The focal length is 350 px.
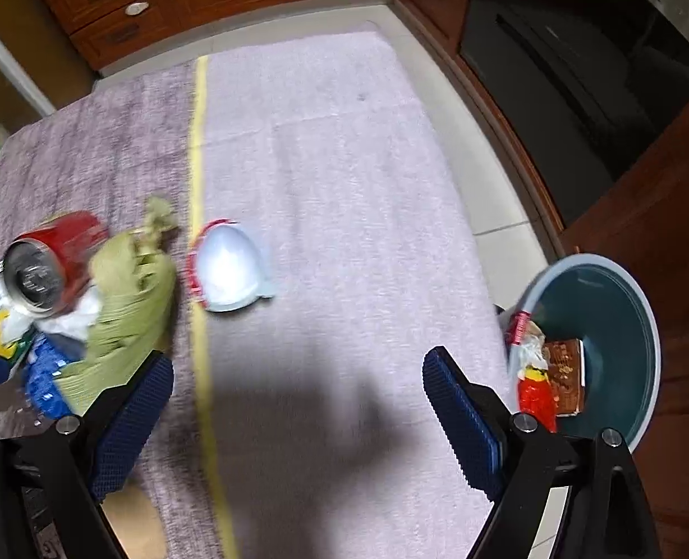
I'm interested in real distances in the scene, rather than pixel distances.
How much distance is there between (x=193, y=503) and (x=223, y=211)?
8.84 inches

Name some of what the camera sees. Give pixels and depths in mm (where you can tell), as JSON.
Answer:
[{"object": "tiled floor", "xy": [490, 168], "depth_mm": 849}, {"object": "dark oven", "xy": [578, 61]}, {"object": "can", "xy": [45, 263], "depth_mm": 150}, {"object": "teal bin", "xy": [606, 342]}]

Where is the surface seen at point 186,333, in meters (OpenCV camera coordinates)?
(-0.111, 0.040, 0.226)

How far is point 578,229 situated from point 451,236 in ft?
1.85

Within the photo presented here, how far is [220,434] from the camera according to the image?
0.20 metres

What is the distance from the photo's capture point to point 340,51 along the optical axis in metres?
0.32

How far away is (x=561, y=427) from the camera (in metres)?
0.38

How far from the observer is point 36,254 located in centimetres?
14.7

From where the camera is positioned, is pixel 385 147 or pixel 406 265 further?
pixel 385 147

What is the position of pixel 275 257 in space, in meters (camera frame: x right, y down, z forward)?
(-0.049, -0.016, 0.243)

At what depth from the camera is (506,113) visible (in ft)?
2.45

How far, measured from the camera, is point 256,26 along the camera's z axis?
1052mm

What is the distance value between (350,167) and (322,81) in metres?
0.11

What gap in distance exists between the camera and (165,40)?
963 millimetres

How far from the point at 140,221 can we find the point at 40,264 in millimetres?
113

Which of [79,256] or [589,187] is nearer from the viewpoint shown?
[79,256]

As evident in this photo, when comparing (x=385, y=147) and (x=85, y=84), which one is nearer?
(x=385, y=147)

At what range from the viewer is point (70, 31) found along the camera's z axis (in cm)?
70.2
